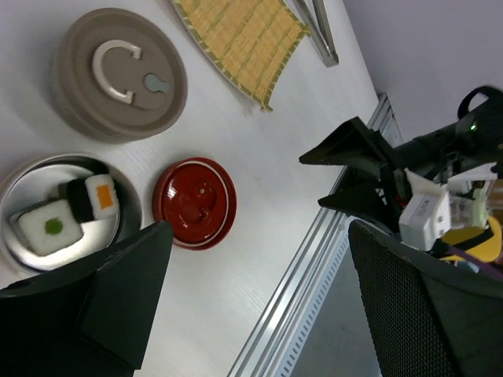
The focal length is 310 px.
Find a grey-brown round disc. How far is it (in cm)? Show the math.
Pixel: (151, 74)
Opposite edges: (53, 75), (185, 75)
Size in the image = 185 - 53 = 132 px
Actual size: about 11.7 cm
Distance = focal length * actual size / size in the image = 310 * 11.7 / 132 = 27.5 cm
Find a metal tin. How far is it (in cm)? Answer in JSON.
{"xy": [32, 184], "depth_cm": 26.5}
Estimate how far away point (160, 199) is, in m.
0.348
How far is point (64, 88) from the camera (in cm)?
25.1
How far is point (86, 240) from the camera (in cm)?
29.4
